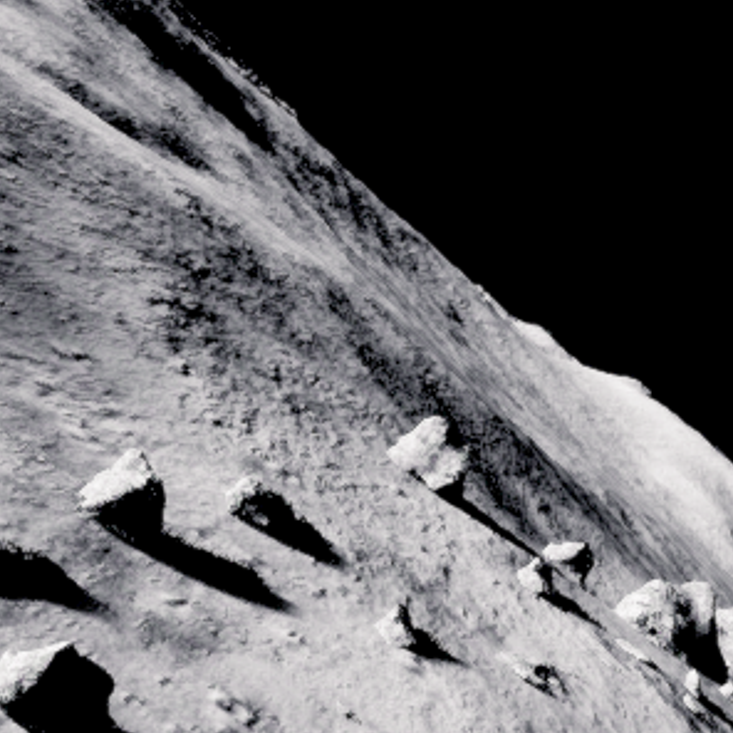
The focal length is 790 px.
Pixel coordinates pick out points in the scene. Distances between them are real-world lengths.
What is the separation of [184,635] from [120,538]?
5.06 metres

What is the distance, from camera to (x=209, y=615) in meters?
20.4

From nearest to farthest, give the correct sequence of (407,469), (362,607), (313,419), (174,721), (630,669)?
(174,721)
(362,607)
(630,669)
(313,419)
(407,469)

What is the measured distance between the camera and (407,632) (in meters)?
26.7

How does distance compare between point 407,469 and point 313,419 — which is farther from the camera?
point 407,469

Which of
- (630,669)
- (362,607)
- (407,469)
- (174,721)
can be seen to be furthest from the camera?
(407,469)

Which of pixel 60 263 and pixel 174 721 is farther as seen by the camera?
pixel 60 263

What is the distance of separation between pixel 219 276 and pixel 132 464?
46917 millimetres

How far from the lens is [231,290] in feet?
223

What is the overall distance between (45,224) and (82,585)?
3673 centimetres

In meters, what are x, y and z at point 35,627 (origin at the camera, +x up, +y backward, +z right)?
(-5.05, -15.18, -6.18)

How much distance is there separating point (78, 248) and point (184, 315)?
7.30 metres

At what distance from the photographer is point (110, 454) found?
30.5 m

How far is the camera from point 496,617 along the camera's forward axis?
1473 inches

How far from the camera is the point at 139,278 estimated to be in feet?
180

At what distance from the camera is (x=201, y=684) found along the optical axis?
53.0ft

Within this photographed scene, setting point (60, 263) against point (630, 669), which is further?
point (60, 263)

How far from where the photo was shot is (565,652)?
37680mm

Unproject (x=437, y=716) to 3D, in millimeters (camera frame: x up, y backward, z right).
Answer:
(-10348, -21792, 2081)

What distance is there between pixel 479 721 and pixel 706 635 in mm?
51092

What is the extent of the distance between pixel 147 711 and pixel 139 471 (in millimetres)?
9994

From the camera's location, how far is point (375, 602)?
2979 centimetres

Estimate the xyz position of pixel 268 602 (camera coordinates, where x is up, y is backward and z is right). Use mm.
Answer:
(-7343, -23827, -2922)
